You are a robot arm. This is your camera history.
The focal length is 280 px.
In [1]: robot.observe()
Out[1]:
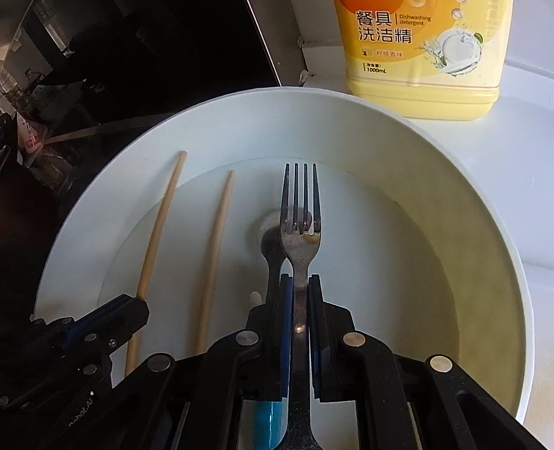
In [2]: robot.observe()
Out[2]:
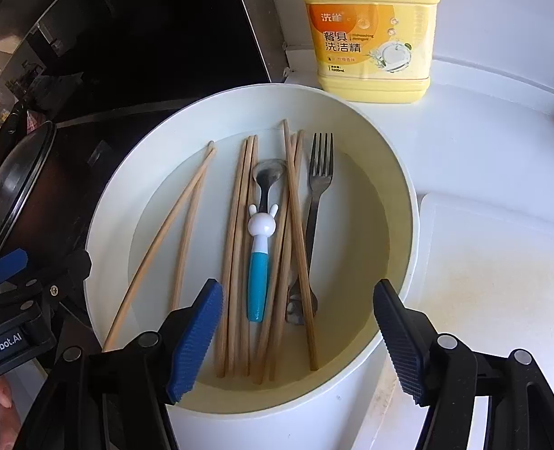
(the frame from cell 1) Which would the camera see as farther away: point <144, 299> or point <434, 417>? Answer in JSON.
{"answer": "point <144, 299>"}
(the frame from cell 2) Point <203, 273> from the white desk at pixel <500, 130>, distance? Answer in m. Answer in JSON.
{"answer_m": 0.372}
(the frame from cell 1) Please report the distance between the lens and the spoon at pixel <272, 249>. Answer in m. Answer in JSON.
{"answer_m": 0.152}
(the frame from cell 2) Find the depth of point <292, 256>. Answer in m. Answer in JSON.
{"answer_m": 0.220}
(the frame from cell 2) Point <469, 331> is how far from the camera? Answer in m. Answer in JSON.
{"answer_m": 0.168}
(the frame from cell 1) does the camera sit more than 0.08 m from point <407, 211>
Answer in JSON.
{"answer": true}
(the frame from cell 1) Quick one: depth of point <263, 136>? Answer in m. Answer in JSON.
{"answer_m": 0.184}
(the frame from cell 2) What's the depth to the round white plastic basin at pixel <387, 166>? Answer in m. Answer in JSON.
{"answer_m": 0.193}
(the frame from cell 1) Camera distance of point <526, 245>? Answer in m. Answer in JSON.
{"answer_m": 0.131}
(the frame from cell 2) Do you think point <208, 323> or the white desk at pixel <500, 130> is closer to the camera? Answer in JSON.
{"answer": "point <208, 323>"}
